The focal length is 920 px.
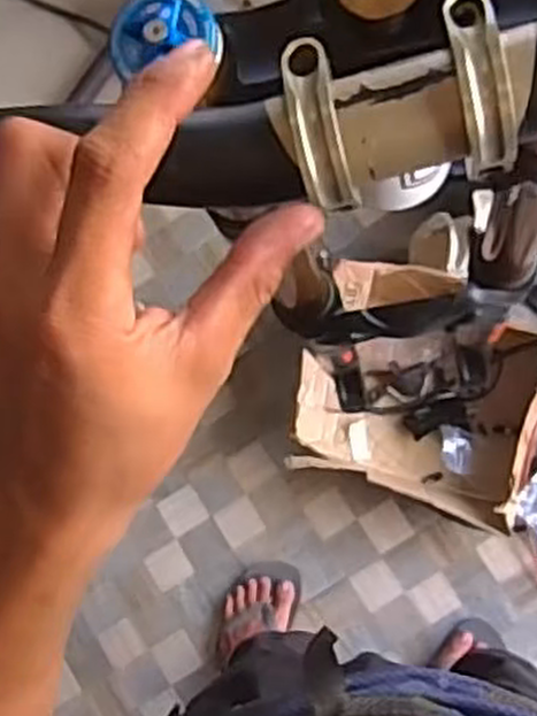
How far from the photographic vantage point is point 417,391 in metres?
1.434

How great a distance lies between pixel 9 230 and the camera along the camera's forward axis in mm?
275

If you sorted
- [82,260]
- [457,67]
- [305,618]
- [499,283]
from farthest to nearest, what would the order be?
[305,618] → [499,283] → [457,67] → [82,260]

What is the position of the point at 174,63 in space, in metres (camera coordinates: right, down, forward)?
(-0.027, -0.082, 0.268)

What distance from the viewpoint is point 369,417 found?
4.723ft

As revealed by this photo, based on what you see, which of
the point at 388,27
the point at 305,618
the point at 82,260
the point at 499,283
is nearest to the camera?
the point at 82,260

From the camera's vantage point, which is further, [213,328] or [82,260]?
[213,328]

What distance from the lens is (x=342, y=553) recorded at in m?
1.451

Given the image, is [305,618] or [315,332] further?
[305,618]

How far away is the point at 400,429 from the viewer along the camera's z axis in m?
1.436

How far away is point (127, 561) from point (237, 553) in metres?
0.188

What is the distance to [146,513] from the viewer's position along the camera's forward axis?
151.1cm

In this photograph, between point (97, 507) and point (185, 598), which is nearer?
point (97, 507)

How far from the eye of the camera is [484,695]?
0.599 meters

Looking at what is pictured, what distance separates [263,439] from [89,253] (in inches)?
48.90

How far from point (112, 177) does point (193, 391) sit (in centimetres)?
7.6

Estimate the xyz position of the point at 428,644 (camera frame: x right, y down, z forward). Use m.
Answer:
(0.252, 0.450, 1.399)

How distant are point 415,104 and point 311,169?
0.125 ft

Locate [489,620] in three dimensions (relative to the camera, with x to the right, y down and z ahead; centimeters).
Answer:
(34.6, 41.0, 139.8)

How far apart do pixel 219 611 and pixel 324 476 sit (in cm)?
27.9

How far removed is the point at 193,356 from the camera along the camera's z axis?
0.297 m

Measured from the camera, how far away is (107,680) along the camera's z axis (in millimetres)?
1434

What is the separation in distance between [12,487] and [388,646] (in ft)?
3.952
